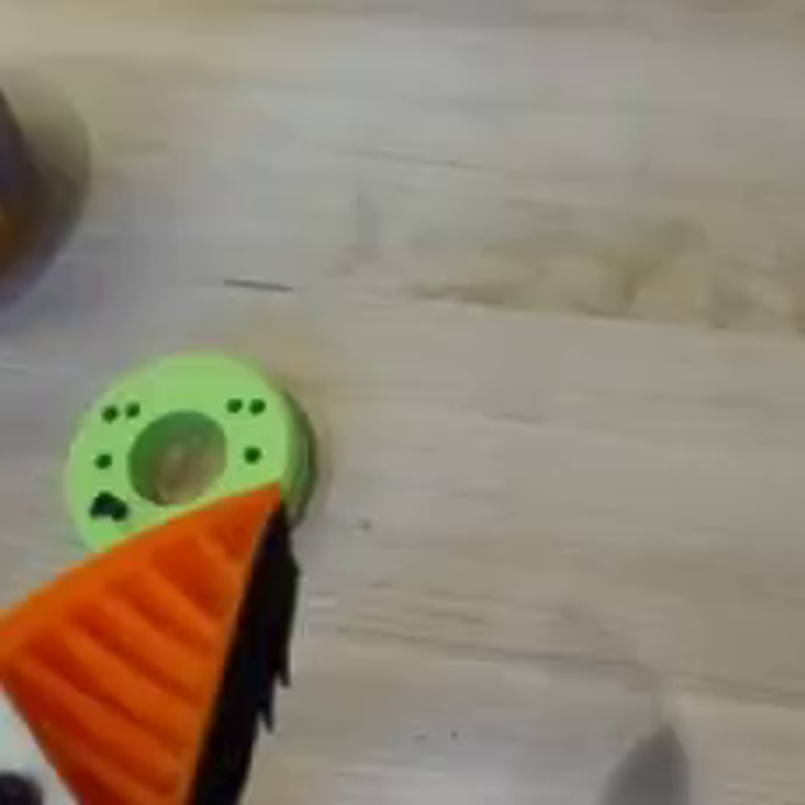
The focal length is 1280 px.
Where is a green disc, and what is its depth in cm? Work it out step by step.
Pixel: (190, 435)
Opposite edges: (69, 463), (307, 425)
Apparent span = sqrt((307 - 69)**2 + (463 - 425)**2) = 241 px
Physical span ~ 9.0 cm
Depth = focal length * physical span / apparent span = 1280 * 9.0 / 241 = 47.8 cm
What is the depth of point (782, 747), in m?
0.425
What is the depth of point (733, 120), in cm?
51.2
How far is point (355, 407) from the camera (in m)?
0.489
